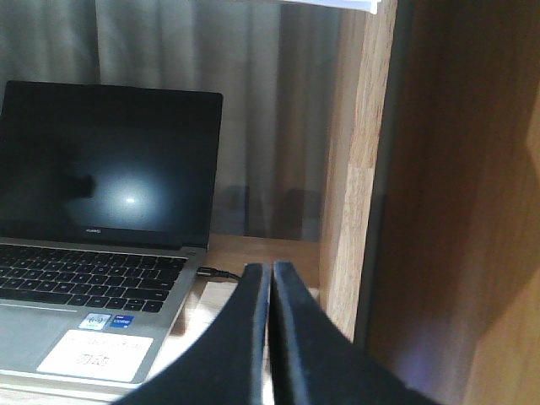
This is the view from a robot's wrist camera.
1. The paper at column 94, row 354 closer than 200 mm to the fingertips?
no
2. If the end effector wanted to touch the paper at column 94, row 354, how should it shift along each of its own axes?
146 mm left; 185 mm down; 180 mm forward
